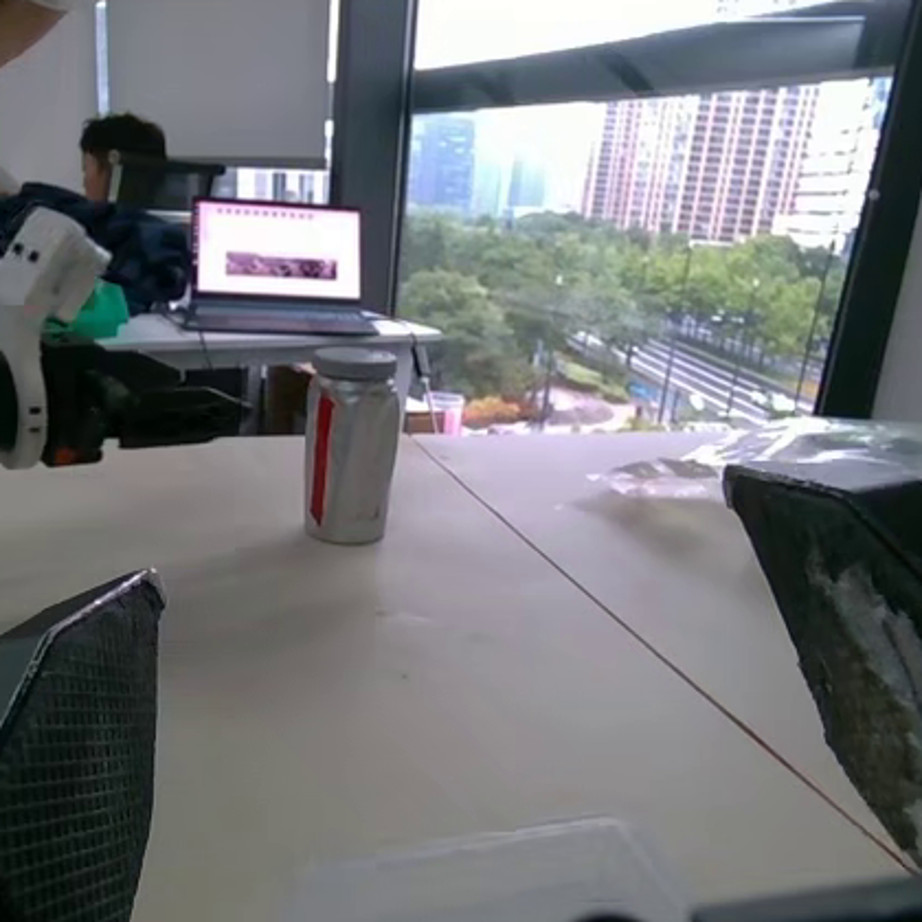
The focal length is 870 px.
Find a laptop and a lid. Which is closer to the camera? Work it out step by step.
Laptop: pixel (275, 264), depth ≈ 169.8 cm
Lid: pixel (347, 363), depth ≈ 49.7 cm
Compare the depths: 49.7 < 169.8
Answer: lid
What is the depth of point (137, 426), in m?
0.426
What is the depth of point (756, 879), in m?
0.276
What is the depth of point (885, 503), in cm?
7.7
